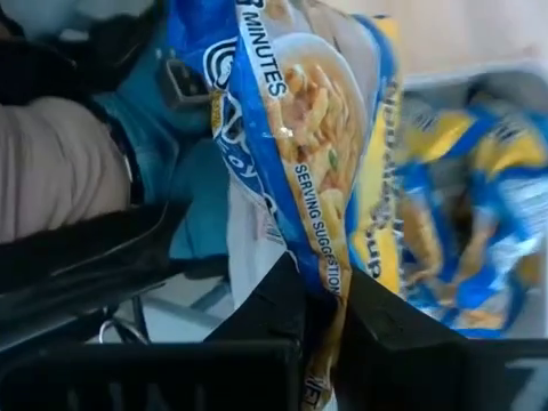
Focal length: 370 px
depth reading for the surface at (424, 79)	24 cm.
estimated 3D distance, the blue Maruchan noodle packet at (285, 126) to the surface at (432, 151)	16 cm.
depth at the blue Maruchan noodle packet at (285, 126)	7 cm.
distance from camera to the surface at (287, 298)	7 cm.
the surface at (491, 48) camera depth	27 cm.
